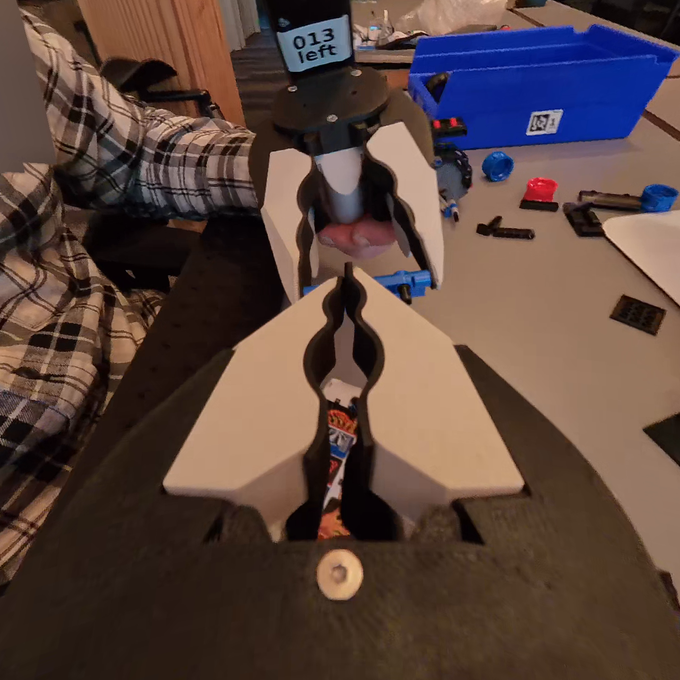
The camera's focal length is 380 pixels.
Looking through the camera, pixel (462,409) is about 7.9 cm away.
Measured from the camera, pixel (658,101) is 58.7 cm away.
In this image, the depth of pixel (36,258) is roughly 27.6 cm.
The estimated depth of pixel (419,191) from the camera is 18.0 cm.
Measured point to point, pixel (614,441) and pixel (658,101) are 67.5 cm apart.
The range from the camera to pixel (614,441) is 23.5 cm.
